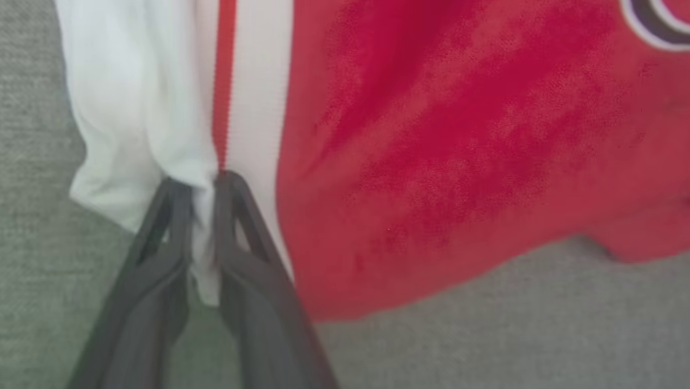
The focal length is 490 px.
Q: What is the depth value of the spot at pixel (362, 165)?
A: Looks like 10.9 cm.
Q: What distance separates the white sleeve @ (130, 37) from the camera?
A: Maybe 9.1 cm.
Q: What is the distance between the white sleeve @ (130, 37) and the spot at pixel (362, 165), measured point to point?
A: 5.6 cm or so.
